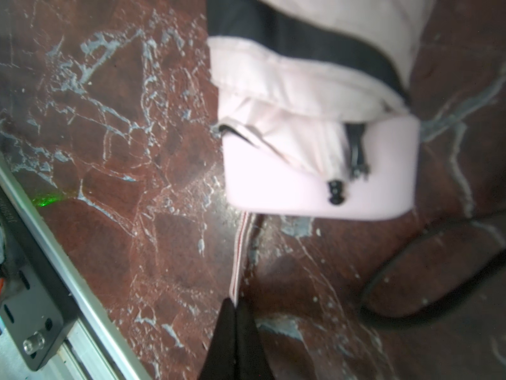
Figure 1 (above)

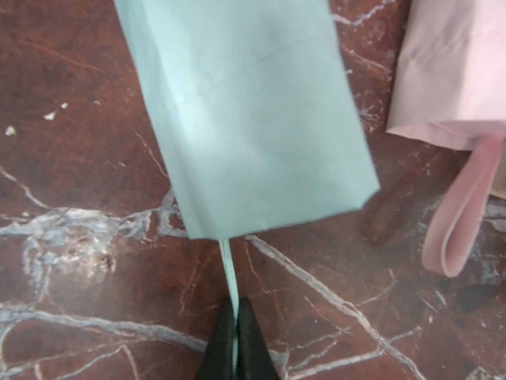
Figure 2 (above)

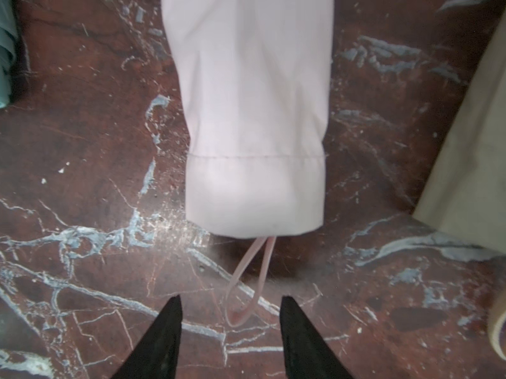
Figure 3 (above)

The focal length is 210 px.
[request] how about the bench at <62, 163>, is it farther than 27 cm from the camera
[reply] no
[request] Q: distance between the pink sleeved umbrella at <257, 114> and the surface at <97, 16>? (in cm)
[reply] about 11.4 cm
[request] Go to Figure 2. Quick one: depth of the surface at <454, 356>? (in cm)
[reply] about 13.1 cm
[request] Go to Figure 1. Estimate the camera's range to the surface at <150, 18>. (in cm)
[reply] about 9.7 cm
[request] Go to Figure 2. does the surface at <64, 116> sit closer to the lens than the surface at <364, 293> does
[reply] yes
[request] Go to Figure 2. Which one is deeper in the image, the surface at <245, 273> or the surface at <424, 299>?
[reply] the surface at <424, 299>
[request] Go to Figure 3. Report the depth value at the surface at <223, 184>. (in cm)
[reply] about 7.5 cm
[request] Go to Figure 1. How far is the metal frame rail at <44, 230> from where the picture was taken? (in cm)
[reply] about 14.1 cm
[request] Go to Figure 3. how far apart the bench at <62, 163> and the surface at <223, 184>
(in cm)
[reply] about 12.0 cm
